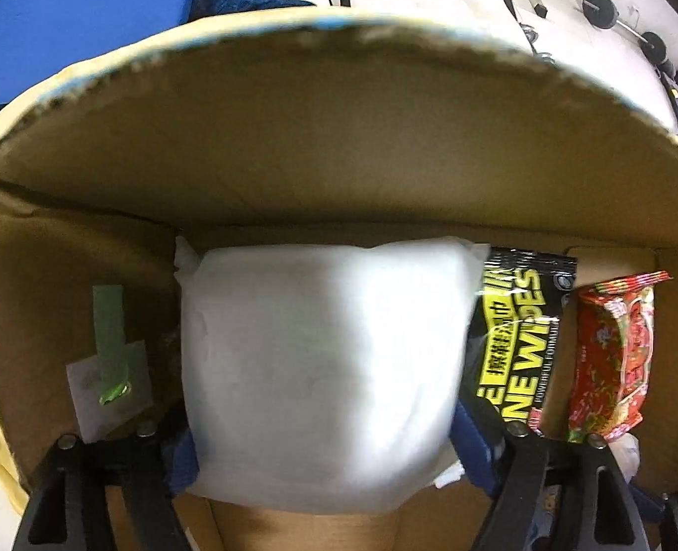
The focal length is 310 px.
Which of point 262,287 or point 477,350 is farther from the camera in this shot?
point 477,350

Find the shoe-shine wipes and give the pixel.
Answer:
(517,338)

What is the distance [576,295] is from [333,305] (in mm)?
138

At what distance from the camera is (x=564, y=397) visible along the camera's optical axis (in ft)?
0.424

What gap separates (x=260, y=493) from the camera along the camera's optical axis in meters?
0.082

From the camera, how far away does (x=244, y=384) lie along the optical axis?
0.084m

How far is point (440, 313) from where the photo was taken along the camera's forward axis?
9.0 cm

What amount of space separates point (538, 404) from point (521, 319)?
4.9 cm

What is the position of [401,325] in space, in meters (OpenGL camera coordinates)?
(0.018, -0.015, -0.087)

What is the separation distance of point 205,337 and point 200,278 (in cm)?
1.9

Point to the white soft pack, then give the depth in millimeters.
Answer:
(323, 368), 84 millimeters

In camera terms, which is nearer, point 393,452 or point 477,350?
point 393,452

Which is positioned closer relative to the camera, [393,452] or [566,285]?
[393,452]

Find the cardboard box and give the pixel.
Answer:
[328, 144]

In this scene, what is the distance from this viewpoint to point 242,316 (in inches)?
3.40

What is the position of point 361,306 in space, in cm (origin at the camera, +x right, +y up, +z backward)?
(0.6, -0.9, -8.6)

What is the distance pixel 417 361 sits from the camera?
8.7 centimetres

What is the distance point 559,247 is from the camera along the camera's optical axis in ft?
0.427

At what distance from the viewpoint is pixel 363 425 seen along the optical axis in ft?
0.272

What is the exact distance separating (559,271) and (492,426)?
90 mm
